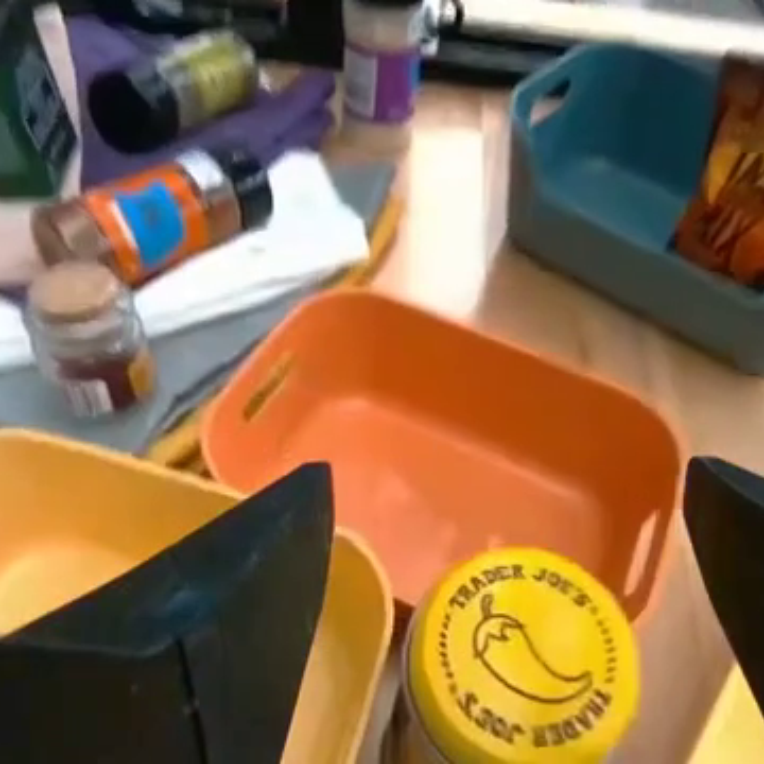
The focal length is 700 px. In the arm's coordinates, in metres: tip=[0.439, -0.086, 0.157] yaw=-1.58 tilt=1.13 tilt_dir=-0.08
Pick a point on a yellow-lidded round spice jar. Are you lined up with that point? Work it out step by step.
Yellow-lidded round spice jar: at (525, 650)
Spot straight below the gripper: (451, 641)
Gap right in the picture: about 0.016 m
Gap up in the picture: about -0.001 m
Picture right, in the arm's axes = (cos(yaw), sin(yaw)) = (cos(-1.58), sin(-1.58)) = (-0.009, -1.000)
Picture up, in the arm's axes = (-sin(yaw), cos(yaw)) = (1.000, -0.009)
Move = gap right * picture right + gap up * picture up = 0.016 * (-0.009, -1.000) + (-0.001) * (1.000, -0.009) = (-0.001, -0.016) m
Goal = tip + move = (0.439, -0.086) + (-0.001, -0.016) = (0.438, -0.102) m
Distance to move = sqrt((-0.001)^2 + (-0.016)^2) = 0.016 m
Lined up (within 0.02 m)? 0.016 < 0.02, so yes
